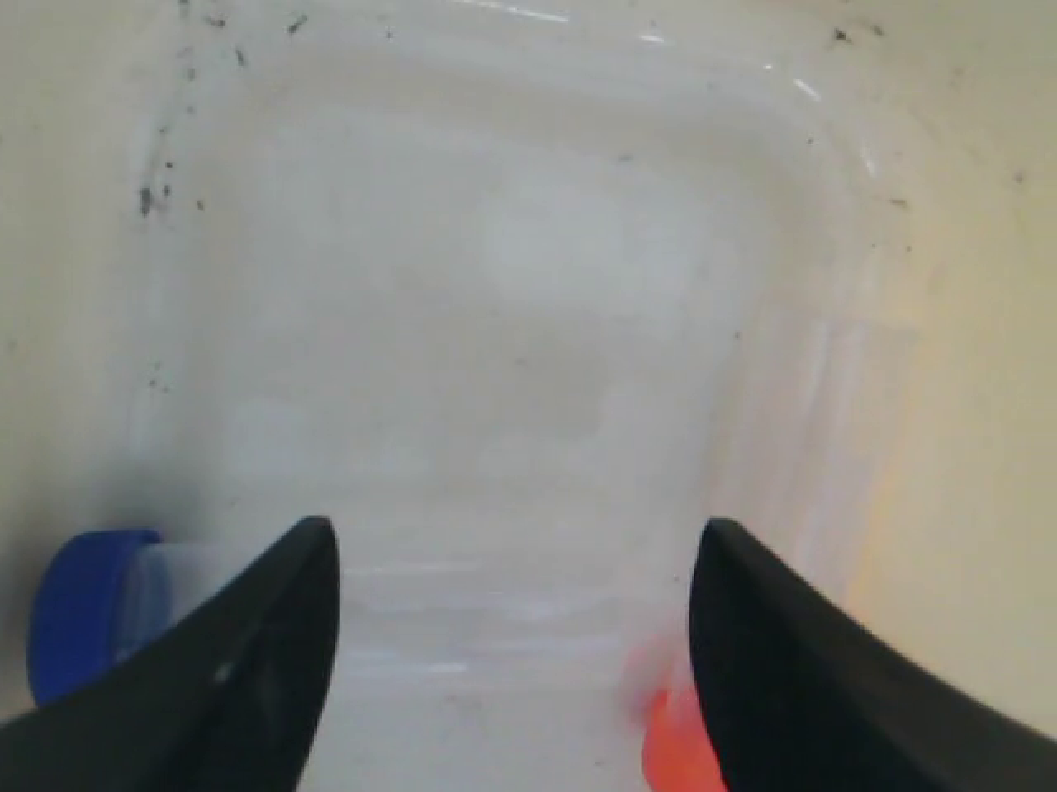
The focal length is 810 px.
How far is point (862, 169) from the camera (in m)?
0.15
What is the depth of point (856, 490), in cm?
16.7
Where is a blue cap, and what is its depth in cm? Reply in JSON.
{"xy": [78, 594], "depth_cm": 13.8}
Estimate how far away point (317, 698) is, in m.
0.10
